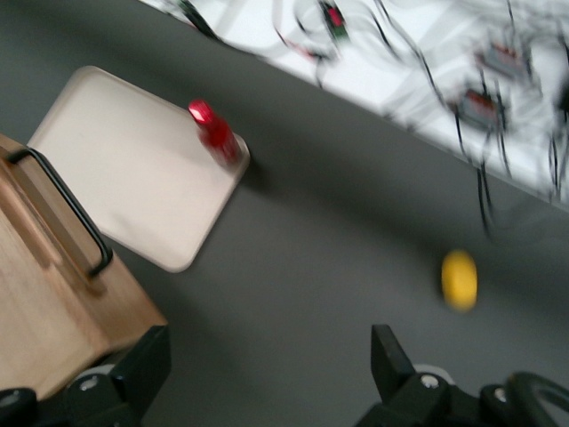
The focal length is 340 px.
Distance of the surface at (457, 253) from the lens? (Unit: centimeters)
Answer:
61.4
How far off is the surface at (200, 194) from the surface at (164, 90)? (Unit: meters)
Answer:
0.222
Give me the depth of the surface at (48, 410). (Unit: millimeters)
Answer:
97
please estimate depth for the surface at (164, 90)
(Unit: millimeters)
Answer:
665
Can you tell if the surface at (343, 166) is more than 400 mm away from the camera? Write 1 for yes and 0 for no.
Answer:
1
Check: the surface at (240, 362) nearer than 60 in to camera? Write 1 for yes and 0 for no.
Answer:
1
